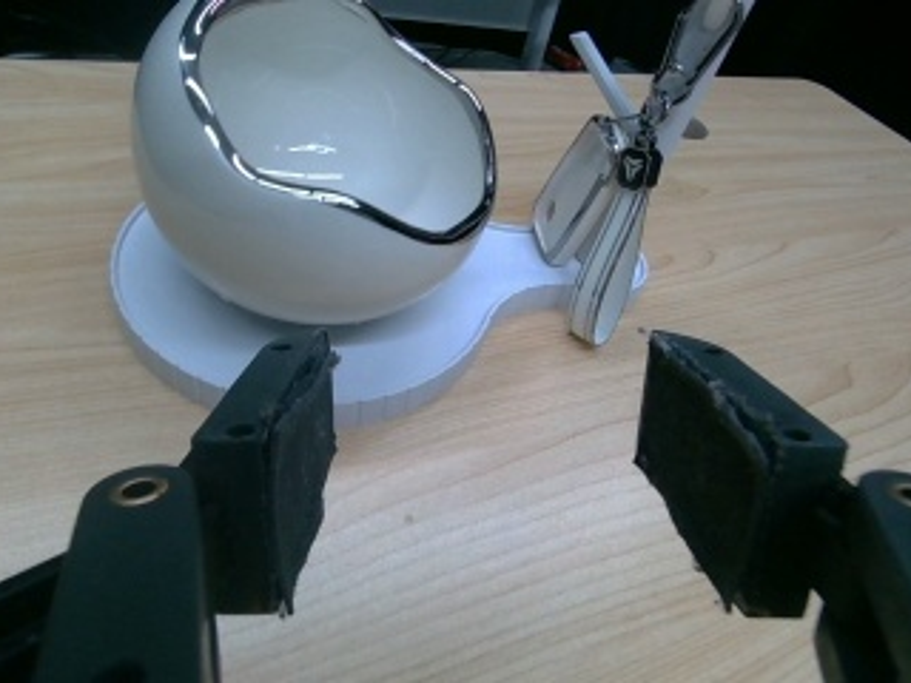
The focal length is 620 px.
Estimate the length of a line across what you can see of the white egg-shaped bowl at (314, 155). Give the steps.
Physical size ≈ 13.3 cm
Edges: (135, 162), (493, 162)
Size in the image = 493 − 135 = 358 px
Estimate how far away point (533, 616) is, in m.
0.204
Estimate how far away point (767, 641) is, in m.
0.212
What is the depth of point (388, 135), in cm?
28.0
